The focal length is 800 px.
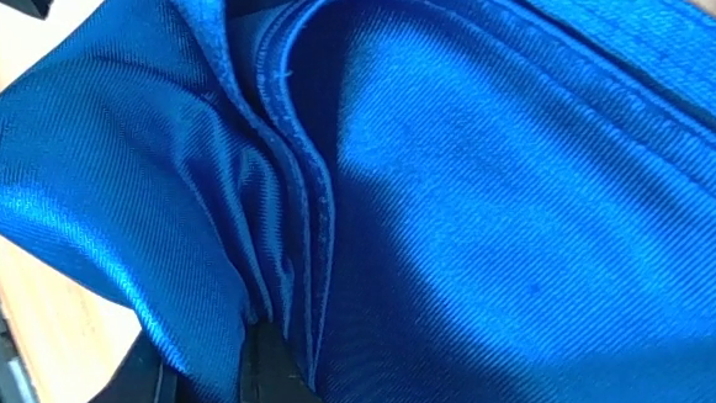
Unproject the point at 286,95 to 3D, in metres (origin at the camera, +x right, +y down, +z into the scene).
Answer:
(-0.012, -0.016, 0.125)

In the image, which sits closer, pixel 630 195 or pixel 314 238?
pixel 630 195

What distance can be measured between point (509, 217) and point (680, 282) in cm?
2.3

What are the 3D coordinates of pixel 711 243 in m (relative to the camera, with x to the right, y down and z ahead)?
(0.042, 0.005, 0.106)

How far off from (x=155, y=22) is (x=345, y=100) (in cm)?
3.4

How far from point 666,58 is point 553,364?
1.74 inches

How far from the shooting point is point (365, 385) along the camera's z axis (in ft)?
0.443

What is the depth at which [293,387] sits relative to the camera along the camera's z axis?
104 mm

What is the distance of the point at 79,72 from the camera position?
12.1cm

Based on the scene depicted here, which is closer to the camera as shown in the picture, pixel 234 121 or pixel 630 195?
pixel 630 195

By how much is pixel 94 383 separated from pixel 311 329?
0.094 m

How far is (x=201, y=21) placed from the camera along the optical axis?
0.422 ft

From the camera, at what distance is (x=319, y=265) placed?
0.438 feet

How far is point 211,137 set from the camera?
0.127m

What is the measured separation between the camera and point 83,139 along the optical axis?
0.380ft

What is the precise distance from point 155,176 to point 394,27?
42 mm

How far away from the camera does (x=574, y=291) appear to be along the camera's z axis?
0.116m

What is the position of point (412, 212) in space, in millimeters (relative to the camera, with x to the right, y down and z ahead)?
(8, 2, 127)

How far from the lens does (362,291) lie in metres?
0.134

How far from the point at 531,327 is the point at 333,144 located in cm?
4.1
